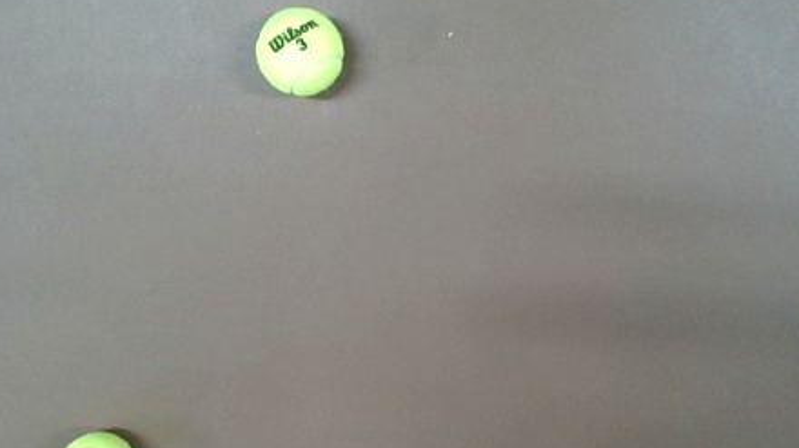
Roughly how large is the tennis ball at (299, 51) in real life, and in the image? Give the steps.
Physical span ~ 6.8 cm
Endpoints: (256, 51), (344, 51)
Span in the image = 344 - 256 = 88 px
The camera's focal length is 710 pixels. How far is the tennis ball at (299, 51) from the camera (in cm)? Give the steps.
Depth = focal length * physical span / span in the image = 710 * 6.8 / 88 = 54.9 cm
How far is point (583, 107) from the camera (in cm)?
60.2
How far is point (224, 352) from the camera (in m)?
0.654
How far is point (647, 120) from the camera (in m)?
0.603
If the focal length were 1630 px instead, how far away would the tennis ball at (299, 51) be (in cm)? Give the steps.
Depth = focal length * physical span / span in the image = 1630 * 6.8 / 88 = 126.0 cm
